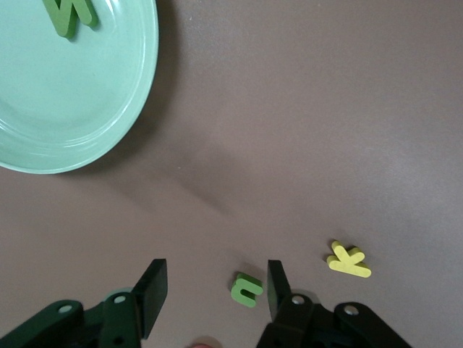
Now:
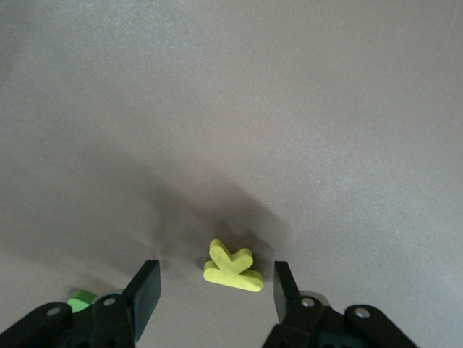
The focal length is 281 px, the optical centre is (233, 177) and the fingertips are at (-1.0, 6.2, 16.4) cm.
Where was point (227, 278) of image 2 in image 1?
[345, 268]
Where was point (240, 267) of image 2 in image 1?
[355, 260]
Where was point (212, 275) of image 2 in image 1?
[335, 265]
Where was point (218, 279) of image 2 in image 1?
[339, 268]
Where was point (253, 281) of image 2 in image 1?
[363, 270]
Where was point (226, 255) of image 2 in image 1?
[346, 252]
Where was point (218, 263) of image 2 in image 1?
[339, 257]
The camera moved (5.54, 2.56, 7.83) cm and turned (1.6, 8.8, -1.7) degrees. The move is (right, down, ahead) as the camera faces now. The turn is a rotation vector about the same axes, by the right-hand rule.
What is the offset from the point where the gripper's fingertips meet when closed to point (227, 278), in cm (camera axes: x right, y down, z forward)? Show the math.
In image 1: (345, 268)
Lens distortion: small
Corrected for the turn = (345, 268) rotated by (-1.6, -8.8, 1.7) degrees = (296, 275)
Parallax in x = 296 − 227 = 69 px
Pixels from centre = 296 − 233 = 63 px
Depth = (focal length × move right − pixels from centre × move ahead) ÷ parallax = (281 × 5.54 − 63 × 7.83) ÷ 69 = (1556.74 − 493.29) ÷ 69 = 1063.45 ÷ 69 = 15.4 cm
Right of the camera = (x − centre x) × depth ÷ focal length = (227 − 233) × 15.4 ÷ 281 = -0.3 cm
Down from the camera = (y − centre y) × depth ÷ focal length = (278 − 177) × 15.4 ÷ 281 = 5.5 cm
Offset = (right, down, depth) − fingertips = (-0.3, 5.5, 15.4) − (-1.0, 6.2, 16.4) = (0.7, -0.7, -1.0) cm
Between the fingers? yes
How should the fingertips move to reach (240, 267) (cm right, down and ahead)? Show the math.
In image 1: (355, 260)
Lens distortion: small
Corrected for the turn = (355, 260) rotated by (-1.6, -8.8, 1.7) degrees = (305, 267)
Parallax in x = 305 − 240 = 65 px
Pixels from centre = 305 − 233 = 72 px
Depth = (focal length × move right − pixels from centre × move ahead) ÷ parallax = (281 × 5.54 − 72 × 7.83) ÷ 65 = (1556.74 − 563.76) ÷ 65 = 992.98 ÷ 65 = 15.3 cm
Right of the camera = (x − centre x) × depth ÷ focal length = (240 − 233) × 15.3 ÷ 281 = 0.4 cm
Down from the camera = (y − centre y) × depth ÷ focal length = (267 − 177) × 15.3 ÷ 281 = 4.9 cm
Offset = (right, down, depth) − fingertips = (0.4, 4.9, 15.3) − (-1.0, 6.2, 16.4) = (1.4, -1.3, -1.1) cm
Between the fingers? maybe
